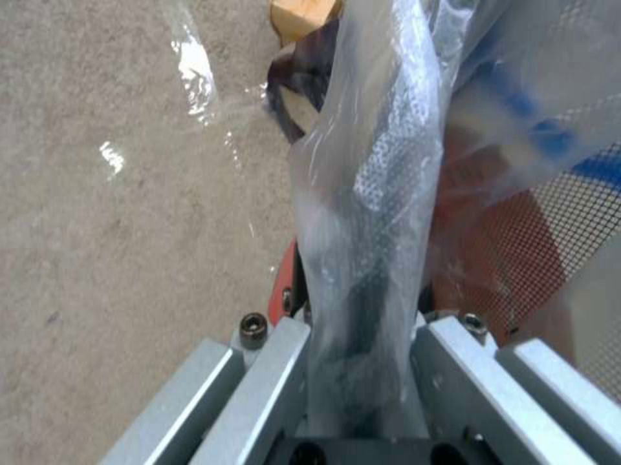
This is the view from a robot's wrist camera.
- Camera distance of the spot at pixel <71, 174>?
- Around 40.5 cm.
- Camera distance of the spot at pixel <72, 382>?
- Around 34.6 cm.
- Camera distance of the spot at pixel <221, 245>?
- Around 41.6 cm.
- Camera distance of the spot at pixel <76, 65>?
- Around 44.7 cm.
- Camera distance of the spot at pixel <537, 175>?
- Around 16.9 cm.
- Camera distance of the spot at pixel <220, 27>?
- Around 50.2 cm.
